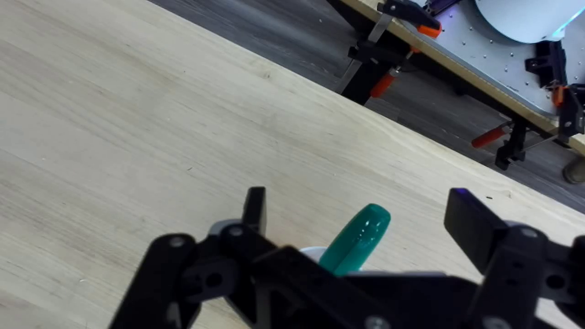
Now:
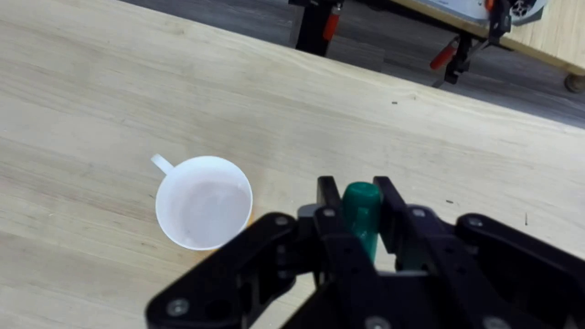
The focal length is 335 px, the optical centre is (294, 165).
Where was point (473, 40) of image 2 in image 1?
[529, 130]
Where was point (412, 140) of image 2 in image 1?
hidden
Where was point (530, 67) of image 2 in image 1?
[532, 151]
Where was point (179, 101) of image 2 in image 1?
[257, 156]
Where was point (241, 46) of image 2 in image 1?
[330, 104]
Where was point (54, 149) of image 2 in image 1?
[100, 192]
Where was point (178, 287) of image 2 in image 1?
on the gripper
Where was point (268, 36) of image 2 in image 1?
hidden
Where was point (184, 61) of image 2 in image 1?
[267, 110]
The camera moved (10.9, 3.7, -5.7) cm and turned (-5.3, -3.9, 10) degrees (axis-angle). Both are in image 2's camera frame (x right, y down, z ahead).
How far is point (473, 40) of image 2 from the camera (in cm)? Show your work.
In image 1: (529, 130)
Lens distortion: small
Corrected for the turn = (529, 130) rotated by (5.3, 3.9, -10) degrees = (557, 50)
Disparity in x = 557 − 473 = 84 px
Pixels from centre = 557 − 294 = 263 px
Depth = (focal length × move right − pixels from centre × move ahead) ÷ disparity = (335 × 10.9 − 263 × (-5.7)) ÷ 84 = (3651.5 − (-1499.1)) ÷ 84 = 5150.6 ÷ 84 = 61.3 cm
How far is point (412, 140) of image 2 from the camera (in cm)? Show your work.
In image 1: hidden, so can't triangulate
Depth by eye ≈ 38.0 cm
